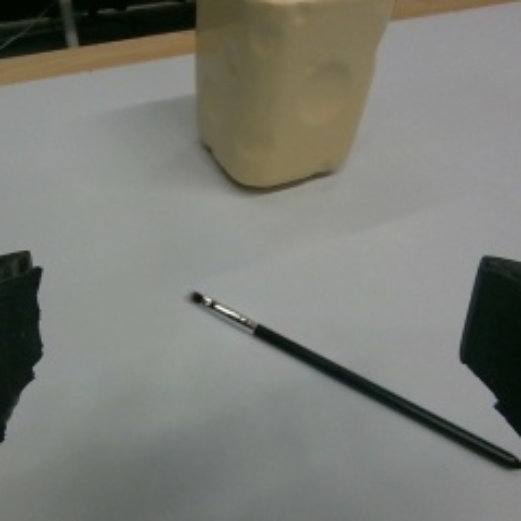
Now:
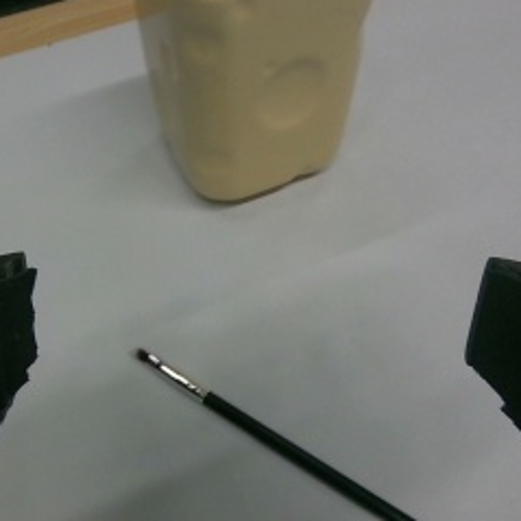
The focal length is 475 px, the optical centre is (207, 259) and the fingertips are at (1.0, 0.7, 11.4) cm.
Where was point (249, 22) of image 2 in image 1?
[303, 27]
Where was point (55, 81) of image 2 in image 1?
[98, 99]
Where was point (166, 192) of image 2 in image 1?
[204, 183]
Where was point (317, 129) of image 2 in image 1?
[338, 128]
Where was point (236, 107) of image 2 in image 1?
[283, 97]
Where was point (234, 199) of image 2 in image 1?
[265, 186]
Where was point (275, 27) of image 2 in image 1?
[320, 32]
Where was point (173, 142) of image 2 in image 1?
[212, 143]
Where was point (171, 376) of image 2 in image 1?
[223, 312]
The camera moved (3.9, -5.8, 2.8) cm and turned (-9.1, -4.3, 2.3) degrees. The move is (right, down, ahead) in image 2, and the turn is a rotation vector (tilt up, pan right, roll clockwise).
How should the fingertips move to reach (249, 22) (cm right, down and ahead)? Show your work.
Match in image 1: (303, 27)
Lens distortion: small
With the camera's turn undone = (303, 27) rotated by (9.1, 4.3, -2.3) degrees = (340, -86)
Shift in y = -86 - 22 = -108 px
Pixels from centre = -86 - 259 = -345 px
Depth = (focal length × move down - pixels from centre × move ahead) / shift = (475 × (-5.8) - (-345) × 2.8) / (-108) = (-2755 - (-966)) / (-108) = -1789 / (-108) = 16.6 cm
Right of the camera = (x - centre x) × depth / focal length = (249 - 207) × 16.6 / 475 = 1.5 cm
Down from the camera = (y - centre y) × depth / focal length = (22 - 259) × 16.6 / 475 = -8.3 cm
Offset = (right, down, depth) - fingertips = (1.5, -8.3, 16.6) - (1.0, 0.7, 11.4) = (0.5, -9.0, 5.2) cm
If I closed now, would that point be between the fingertips? no
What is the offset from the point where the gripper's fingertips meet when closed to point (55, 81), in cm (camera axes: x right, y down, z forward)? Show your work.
Match in image 1: (98, 99)
Lens distortion: small
With the camera's turn undone = (98, 99) rotated by (9.1, 4.3, -2.3) degrees = (121, 17)
Shift in x = 121 - 55 = 66 px
Pixels from centre = 121 - 207 = -86 px
Depth = (focal length × move right - pixels from centre × move ahead) / shift = (475 × 3.9 - (-86) × 2.8) / 66 = (1852.5 - (-240.8)) / 66 = 2093.3 / 66 = 31.7 cm
Right of the camera = (x - centre x) × depth / focal length = (55 - 207) × 31.7 / 475 = -10.1 cm
Down from the camera = (y - centre y) × depth / focal length = (81 - 259) × 31.7 / 475 = -11.9 cm
Offset = (right, down, depth) - fingertips = (-10.1, -11.9, 31.7) - (1.0, 0.7, 11.4) = (-11.1, -12.6, 20.3) cm
If I closed now, would that point be between the fingertips? no
